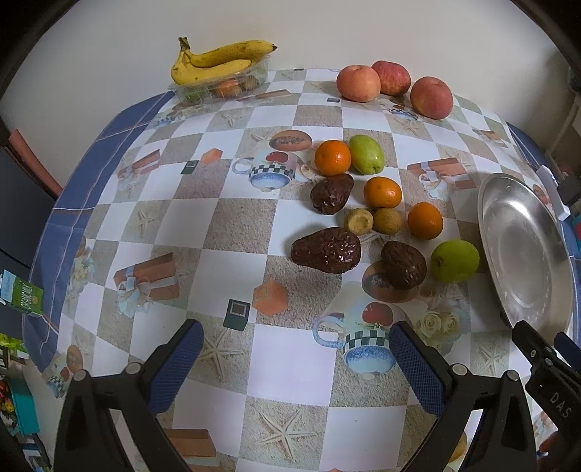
If the dark wrinkled avocado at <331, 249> were packed so it is in the same image column as the green fruit at <456, 257>, would that mean pushing it left?
No
After turning the printed photo 360 degrees, which side of the green fruit at <456, 257> is the dark wrinkled avocado on, left or right?
Left
